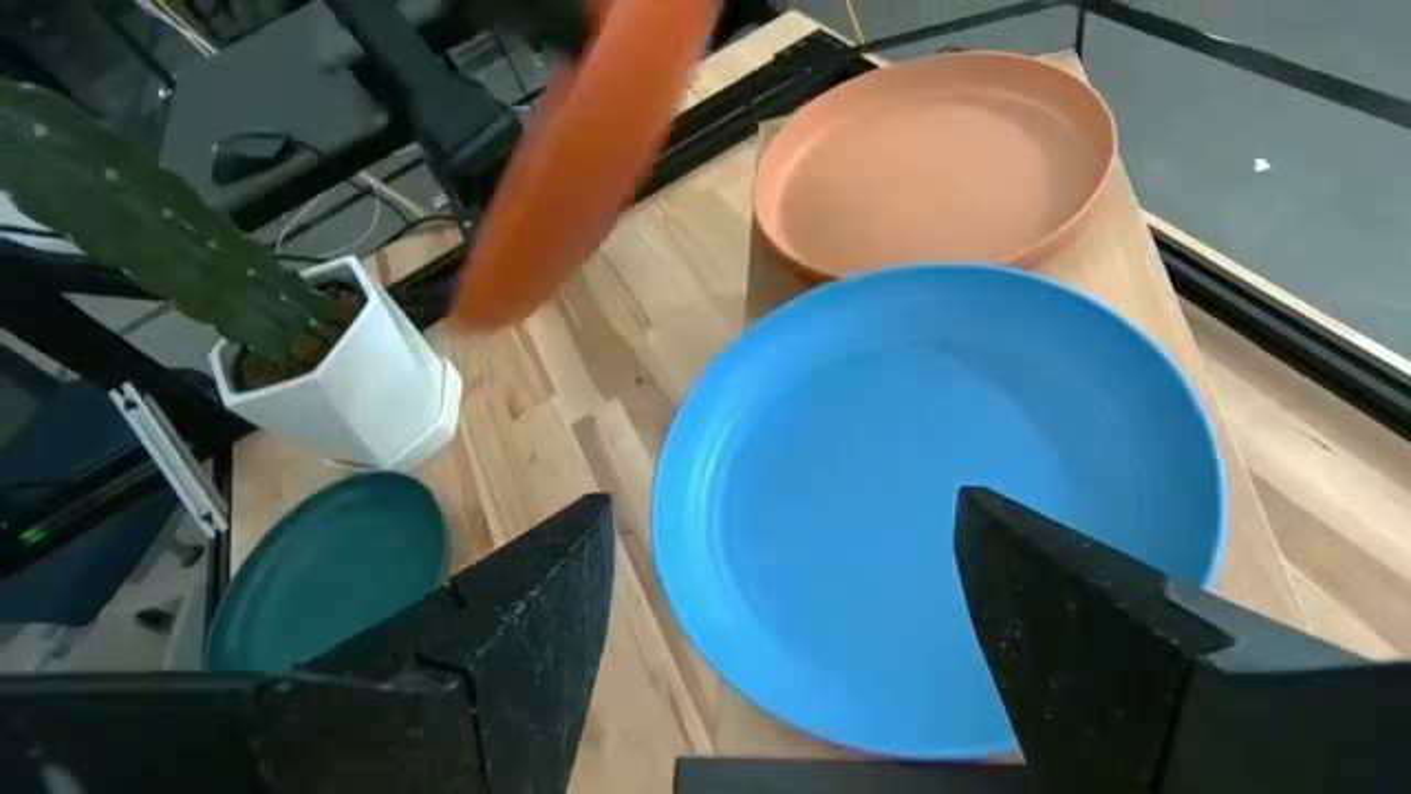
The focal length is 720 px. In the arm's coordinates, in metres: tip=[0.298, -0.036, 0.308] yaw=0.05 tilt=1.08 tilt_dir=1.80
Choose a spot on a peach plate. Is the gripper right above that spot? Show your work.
Peach plate: pixel (938, 153)
Spot straight below the gripper: (910, 747)
Gap right in the image ≈ 0.068 m
Gap up in the image ≈ 0.316 m
Image right, in the arm's axes = (cos(yaw), sin(yaw)) = (cos(0.05), sin(0.05)) = (0.999, 0.050)
Image up, in the arm's axes = (-sin(yaw), cos(yaw)) = (-0.050, 0.999)
Move = gap right × image right + gap up × image up = 0.068 × (0.999, 0.050) + 0.316 × (-0.050, 0.999) = (0.052, 0.319) m
New position = tip + move = (0.298, -0.036) + (0.052, 0.319) = (0.350, 0.283) m
Distance to move = √(0.052² + 0.319²) = 0.323 m
Lined up (within 0.02 m)? 0.323 ≥ 0.02, so no
